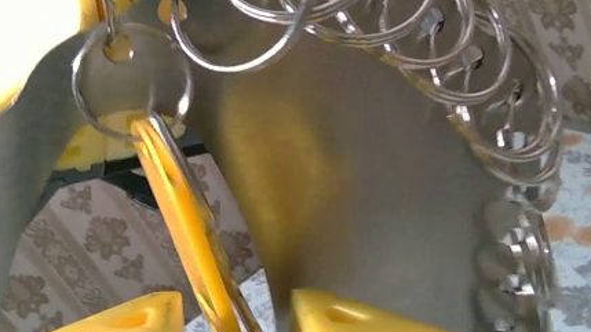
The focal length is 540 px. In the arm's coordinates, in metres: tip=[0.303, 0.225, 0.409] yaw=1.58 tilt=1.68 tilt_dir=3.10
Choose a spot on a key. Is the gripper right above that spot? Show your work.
Key: at (200, 250)
Spot straight below the gripper: (236, 314)
Offset right in the image ≈ 0.006 m, ignoring height (the point only appears left of the landing spot because of the viewpoint)
Offset up in the image ≈ -0.014 m, ignoring height (the point only appears above the landing spot because of the viewpoint)
Image right, in the arm's axes = (cos(yaw), sin(yaw)) = (cos(1.58), sin(1.58)) = (-0.009, 1.000)
Image up, in the arm's axes = (-sin(yaw), cos(yaw)) = (-1.000, -0.009)
Move = offset right × image right + offset up × image up = 0.006 × (-0.009, 1.000) + (-0.014) × (-1.000, -0.009) = (0.014, 0.006) m
New position = tip + move = (0.303, 0.225) + (0.014, 0.006) = (0.317, 0.231) m
Length of the move = √(0.014² + 0.006²) = 0.015 m
Lined up (within 0.02 m)? 0.015 < 0.02, so yes
